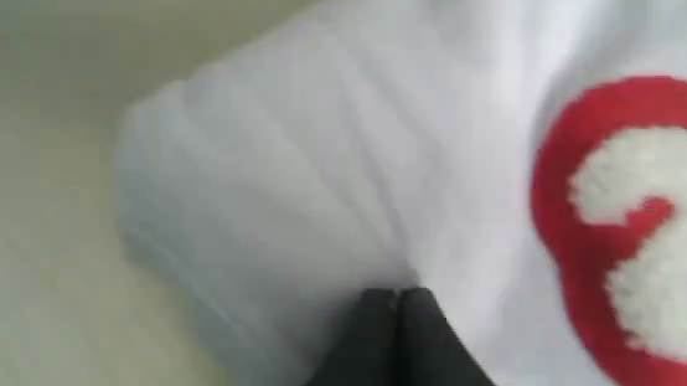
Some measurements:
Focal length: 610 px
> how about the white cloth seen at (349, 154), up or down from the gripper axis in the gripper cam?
Up.
